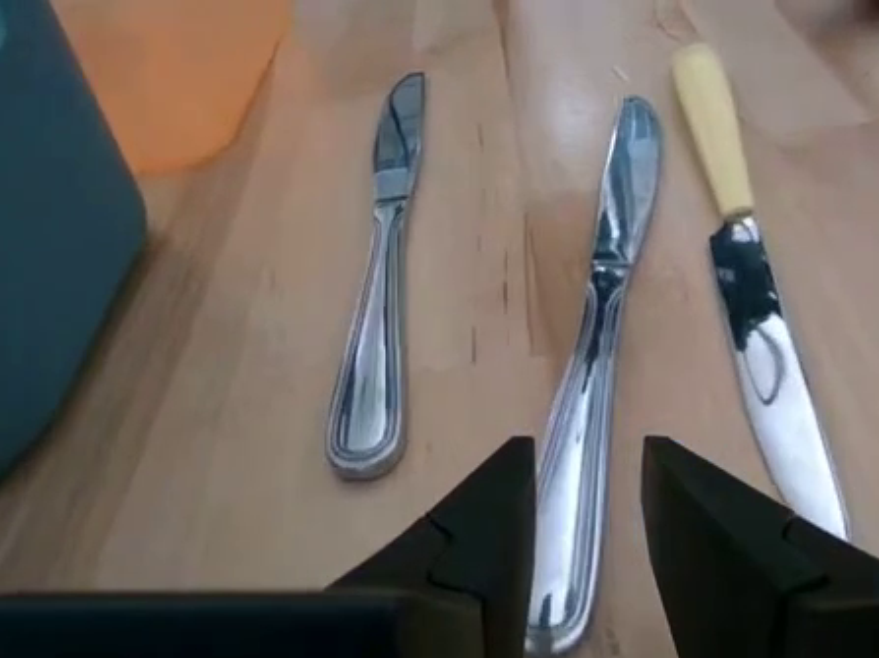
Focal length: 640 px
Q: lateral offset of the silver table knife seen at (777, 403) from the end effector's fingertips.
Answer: Best guess: 5.1 centimeters to the right.
